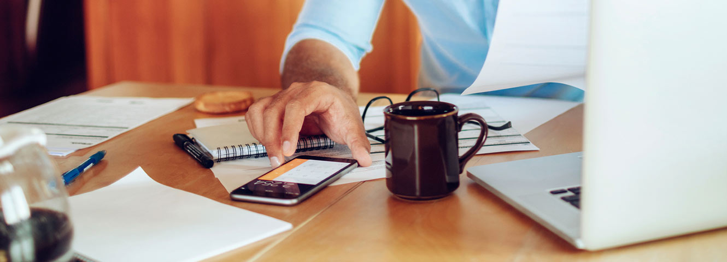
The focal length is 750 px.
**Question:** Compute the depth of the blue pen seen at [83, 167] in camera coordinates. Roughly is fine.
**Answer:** Approx. 779 millimeters

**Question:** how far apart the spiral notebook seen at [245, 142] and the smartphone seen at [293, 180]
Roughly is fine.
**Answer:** Approx. 142 millimeters

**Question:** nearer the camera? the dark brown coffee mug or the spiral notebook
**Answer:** The dark brown coffee mug

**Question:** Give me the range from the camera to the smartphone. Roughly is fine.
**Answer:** Approx. 717 millimeters

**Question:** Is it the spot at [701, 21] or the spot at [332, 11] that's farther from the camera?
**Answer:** The spot at [332, 11]

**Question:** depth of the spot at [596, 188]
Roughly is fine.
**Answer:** Approx. 543 millimeters

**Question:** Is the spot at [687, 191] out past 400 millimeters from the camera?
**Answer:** Yes

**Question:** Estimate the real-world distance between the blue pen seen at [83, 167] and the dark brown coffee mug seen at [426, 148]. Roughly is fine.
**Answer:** Approx. 372 millimeters

